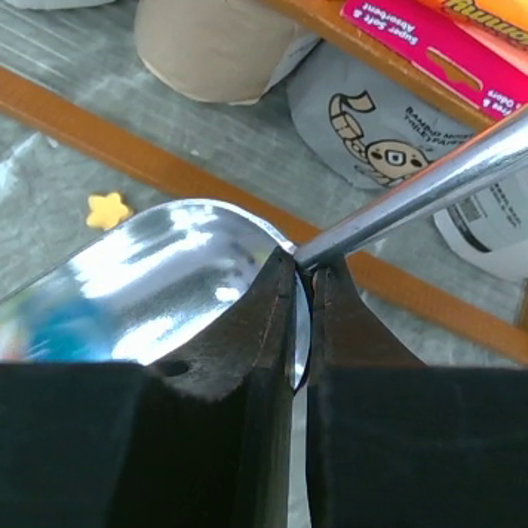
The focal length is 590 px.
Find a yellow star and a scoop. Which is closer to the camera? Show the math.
Yellow star: at (107, 208), depth ≈ 30.6 cm
Scoop: at (137, 292), depth ≈ 15.9 cm
Depths: 15.9 < 30.6
Answer: scoop
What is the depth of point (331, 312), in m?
0.10
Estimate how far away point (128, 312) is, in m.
0.16
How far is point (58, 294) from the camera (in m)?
0.17
